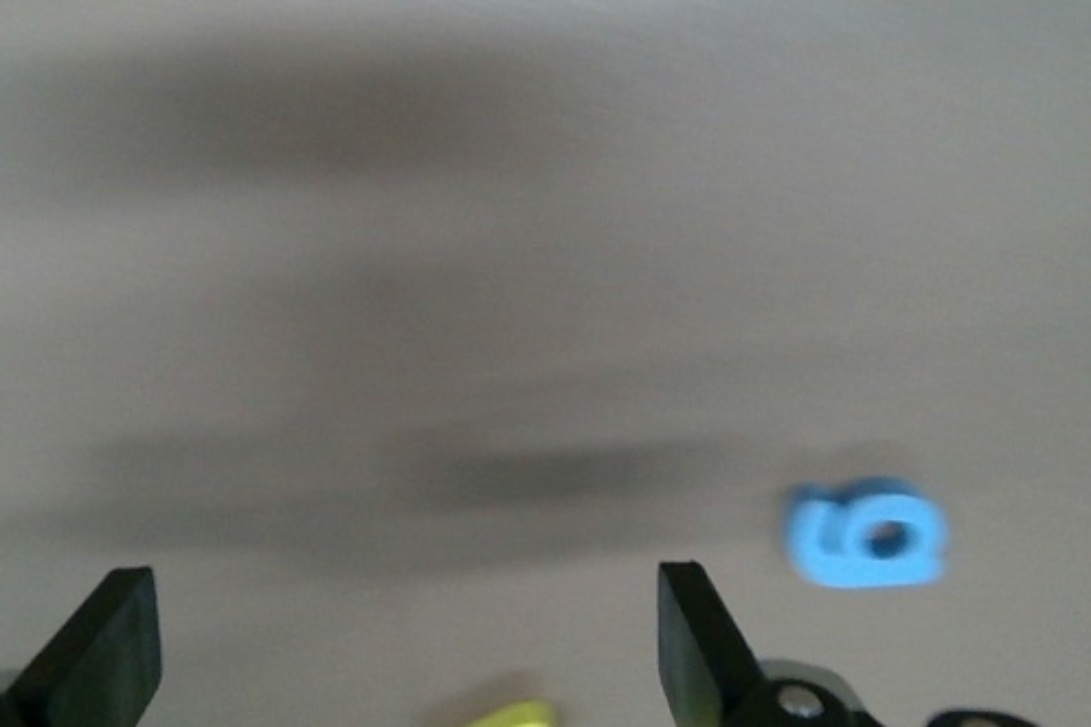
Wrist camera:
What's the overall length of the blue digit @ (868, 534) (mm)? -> 38 mm
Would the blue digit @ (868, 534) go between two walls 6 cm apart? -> yep
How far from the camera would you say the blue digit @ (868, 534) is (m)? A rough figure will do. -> 0.20 m
